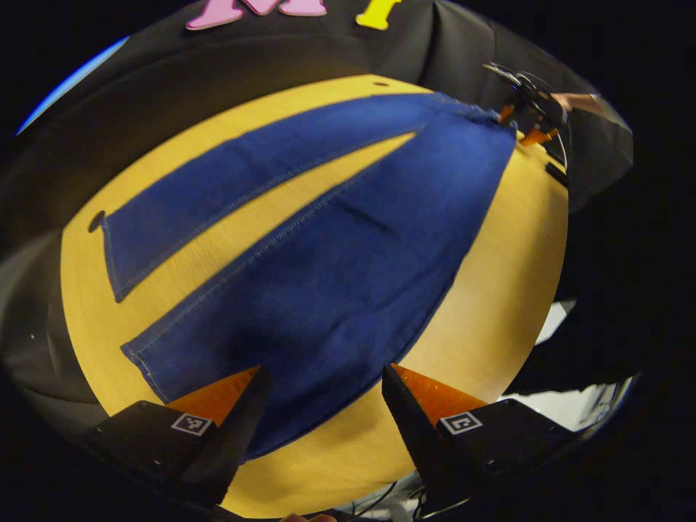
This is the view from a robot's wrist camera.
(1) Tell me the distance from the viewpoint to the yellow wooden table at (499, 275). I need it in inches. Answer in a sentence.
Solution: From the lens, the yellow wooden table at (499, 275) is about 9.1 in away.
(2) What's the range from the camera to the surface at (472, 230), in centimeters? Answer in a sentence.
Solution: In this image, the depth of the surface at (472, 230) is roughly 25.3 cm.
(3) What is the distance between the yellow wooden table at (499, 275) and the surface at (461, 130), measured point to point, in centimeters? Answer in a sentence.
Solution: The 3D distance between the yellow wooden table at (499, 275) and the surface at (461, 130) comes to 33.9 cm.
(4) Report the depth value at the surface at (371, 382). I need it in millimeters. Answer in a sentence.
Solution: The distance from the camera to the surface at (371, 382) is 171 mm.
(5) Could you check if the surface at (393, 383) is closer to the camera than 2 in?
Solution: No.
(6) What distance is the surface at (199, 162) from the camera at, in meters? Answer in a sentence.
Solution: The surface at (199, 162) appears at a camera distance of 0.265 m.
